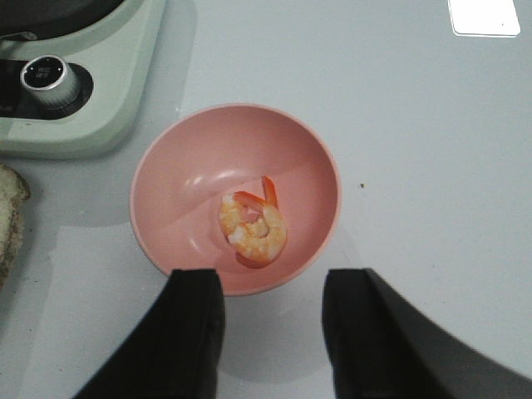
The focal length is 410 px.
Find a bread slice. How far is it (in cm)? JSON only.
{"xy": [13, 186], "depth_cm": 29.4}
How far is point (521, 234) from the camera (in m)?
0.31
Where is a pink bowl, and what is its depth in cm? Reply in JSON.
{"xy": [217, 153], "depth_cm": 31.4}
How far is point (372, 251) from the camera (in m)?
0.30
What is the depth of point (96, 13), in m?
0.33
